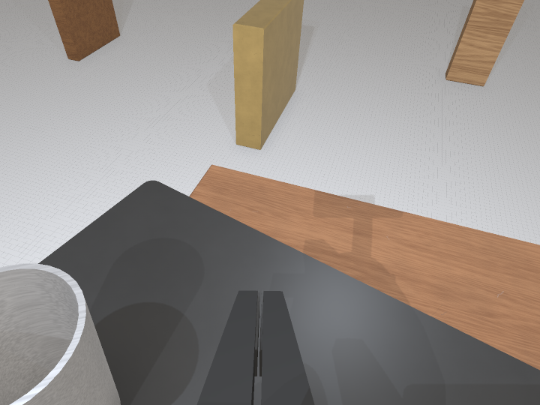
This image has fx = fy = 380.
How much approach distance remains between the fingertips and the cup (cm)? 6.6 centimeters
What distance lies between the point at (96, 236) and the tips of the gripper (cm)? 25.3 centimeters
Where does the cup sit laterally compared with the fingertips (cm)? 12.3 centimeters to the left
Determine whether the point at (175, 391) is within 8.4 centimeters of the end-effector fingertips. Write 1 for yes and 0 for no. 0
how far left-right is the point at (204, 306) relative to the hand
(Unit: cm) 4.6 centimeters to the left
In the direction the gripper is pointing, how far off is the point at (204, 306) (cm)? 13.9 centimeters
